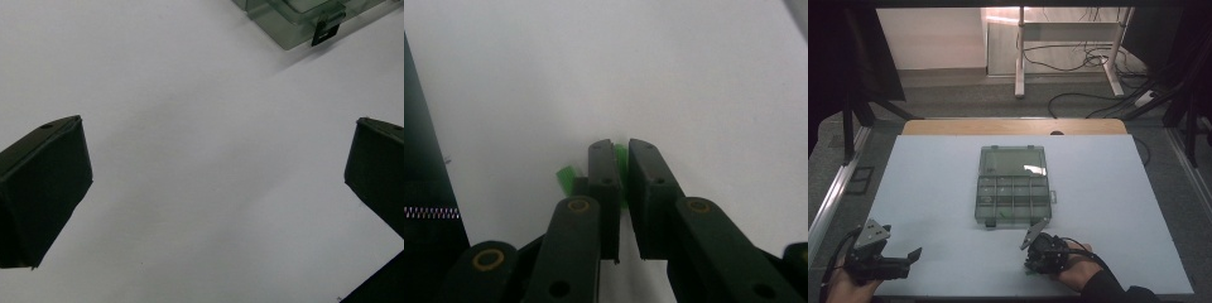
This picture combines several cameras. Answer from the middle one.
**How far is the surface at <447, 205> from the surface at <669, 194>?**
Roughly 9.6 centimeters.

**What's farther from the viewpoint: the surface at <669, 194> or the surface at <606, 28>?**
The surface at <606, 28> is further.

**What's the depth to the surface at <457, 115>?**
Roughly 11.9 centimeters from the viewpoint.

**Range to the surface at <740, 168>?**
It's about 11.2 centimeters away.

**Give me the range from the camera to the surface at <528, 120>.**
I'd estimate 11.7 centimeters.

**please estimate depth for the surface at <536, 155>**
About 11.5 centimeters from the camera.

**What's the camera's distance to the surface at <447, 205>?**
Close to 11.7 centimeters.

